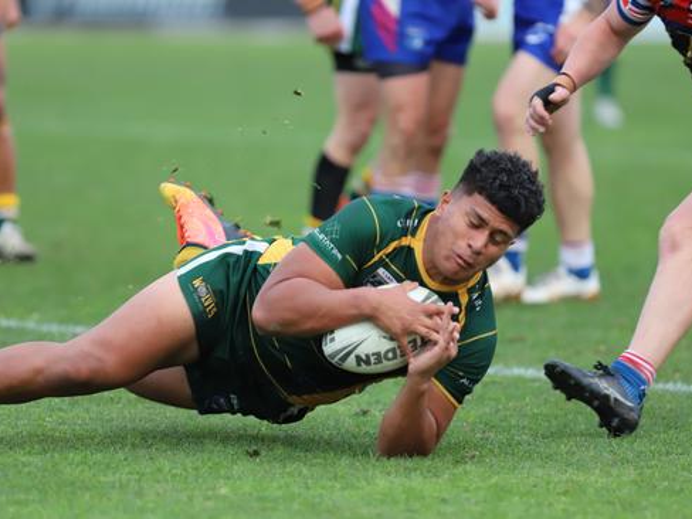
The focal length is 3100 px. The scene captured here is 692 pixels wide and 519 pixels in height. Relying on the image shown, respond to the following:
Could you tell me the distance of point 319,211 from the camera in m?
18.8

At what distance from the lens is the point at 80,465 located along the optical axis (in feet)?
31.0

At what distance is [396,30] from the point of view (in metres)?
17.5

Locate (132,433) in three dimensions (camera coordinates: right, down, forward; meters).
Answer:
(-0.73, 0.60, 10.66)

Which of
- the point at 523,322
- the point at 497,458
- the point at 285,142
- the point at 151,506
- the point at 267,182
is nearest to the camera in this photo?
the point at 151,506

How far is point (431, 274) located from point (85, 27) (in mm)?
53609

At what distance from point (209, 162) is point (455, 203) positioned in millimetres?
19440

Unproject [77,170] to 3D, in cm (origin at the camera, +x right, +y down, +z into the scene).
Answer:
(-248, -82, 2858)

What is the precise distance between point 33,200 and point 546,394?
42.6 feet

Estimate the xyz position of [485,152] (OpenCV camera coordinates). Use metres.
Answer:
(0.44, -0.34, 9.70)

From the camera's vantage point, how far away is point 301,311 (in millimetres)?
9312

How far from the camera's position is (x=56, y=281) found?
18.0 metres

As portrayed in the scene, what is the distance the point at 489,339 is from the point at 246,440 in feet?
3.61

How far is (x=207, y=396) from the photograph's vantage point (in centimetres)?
1055

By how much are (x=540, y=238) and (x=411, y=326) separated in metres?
13.2

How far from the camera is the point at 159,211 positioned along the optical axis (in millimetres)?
24203

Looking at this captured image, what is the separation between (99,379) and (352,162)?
9541 millimetres

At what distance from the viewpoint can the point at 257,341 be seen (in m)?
10.2

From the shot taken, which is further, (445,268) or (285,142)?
(285,142)

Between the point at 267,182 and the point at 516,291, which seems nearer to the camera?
the point at 516,291

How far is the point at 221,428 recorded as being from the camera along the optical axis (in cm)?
1116

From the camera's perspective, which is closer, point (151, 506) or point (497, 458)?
point (151, 506)

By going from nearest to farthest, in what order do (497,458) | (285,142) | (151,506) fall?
(151,506), (497,458), (285,142)
